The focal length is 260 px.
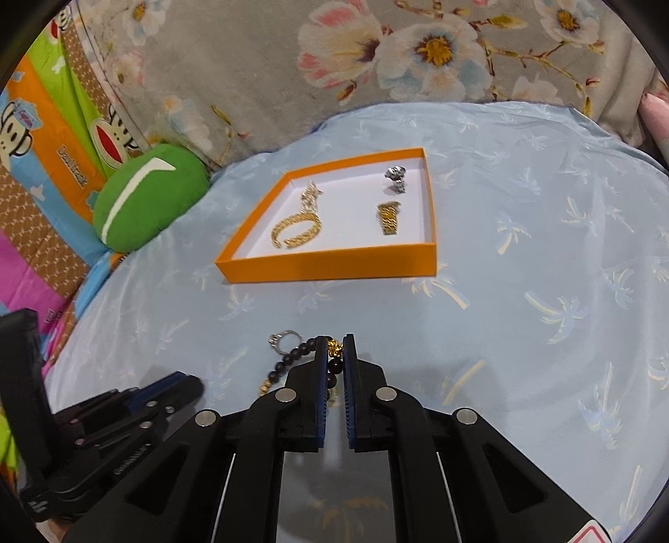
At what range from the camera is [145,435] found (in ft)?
0.280

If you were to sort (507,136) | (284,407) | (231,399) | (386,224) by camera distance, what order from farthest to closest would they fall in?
1. (507,136)
2. (386,224)
3. (231,399)
4. (284,407)

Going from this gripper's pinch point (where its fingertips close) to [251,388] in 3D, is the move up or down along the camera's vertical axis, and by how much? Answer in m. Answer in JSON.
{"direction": "down", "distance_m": 0.039}

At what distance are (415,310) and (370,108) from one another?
44.5cm

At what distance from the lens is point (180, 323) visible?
0.241 metres

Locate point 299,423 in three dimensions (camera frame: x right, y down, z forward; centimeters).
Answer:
(-1.1, 4.3, 6.9)

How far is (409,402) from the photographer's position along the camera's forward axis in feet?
0.234

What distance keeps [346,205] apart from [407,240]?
106 mm

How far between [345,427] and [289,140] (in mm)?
578

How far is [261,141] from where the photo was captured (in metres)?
0.526

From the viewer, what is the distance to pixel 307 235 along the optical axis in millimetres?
272

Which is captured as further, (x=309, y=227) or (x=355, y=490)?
(x=309, y=227)

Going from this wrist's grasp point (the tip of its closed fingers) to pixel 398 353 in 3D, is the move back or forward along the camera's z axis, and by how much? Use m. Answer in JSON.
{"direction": "forward", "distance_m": 0.023}

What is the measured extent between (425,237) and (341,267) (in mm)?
82

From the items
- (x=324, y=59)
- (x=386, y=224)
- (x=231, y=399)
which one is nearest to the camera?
(x=231, y=399)

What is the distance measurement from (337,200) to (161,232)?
1.503ft

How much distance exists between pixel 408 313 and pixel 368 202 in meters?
0.164

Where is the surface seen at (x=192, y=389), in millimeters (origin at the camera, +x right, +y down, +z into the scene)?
(-106, 80, 157)

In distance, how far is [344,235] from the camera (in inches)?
10.13

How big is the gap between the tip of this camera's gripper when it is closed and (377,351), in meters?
0.039

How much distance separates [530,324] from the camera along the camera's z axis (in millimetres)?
131

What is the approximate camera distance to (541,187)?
0.213 meters

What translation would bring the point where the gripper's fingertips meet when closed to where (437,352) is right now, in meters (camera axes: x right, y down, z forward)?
(0.060, 0.007, 0.015)

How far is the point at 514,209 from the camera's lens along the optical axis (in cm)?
20.7

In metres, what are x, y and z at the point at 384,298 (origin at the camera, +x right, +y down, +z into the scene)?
(0.035, 0.012, 0.187)

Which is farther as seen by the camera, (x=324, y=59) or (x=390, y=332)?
(x=324, y=59)

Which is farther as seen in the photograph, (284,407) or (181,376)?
(181,376)
